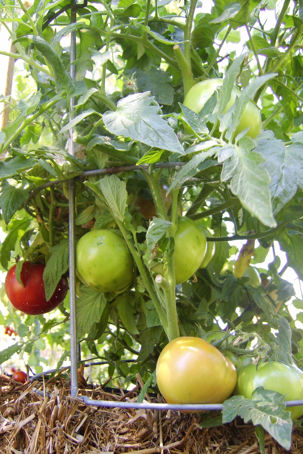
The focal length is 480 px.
Give me the depth of the green tomato at [207, 92]. I need it in cm. No need to be exact.

51 centimeters

Determine whether pixel [2, 70] or pixel [93, 252] is closer to the camera.

Pixel [93, 252]

Estimate how far from the lens the red ripe tomato at [32, 290] is. I need it in cm. No need to be exact.

63 centimeters

how far away is pixel [167, 365] from the camera in this shot
I need it in cm. No need to be exact.

47 centimeters

Estimate how far from the lens pixel [143, 127] is. I need it in cm. No need to be exact.

43 centimeters

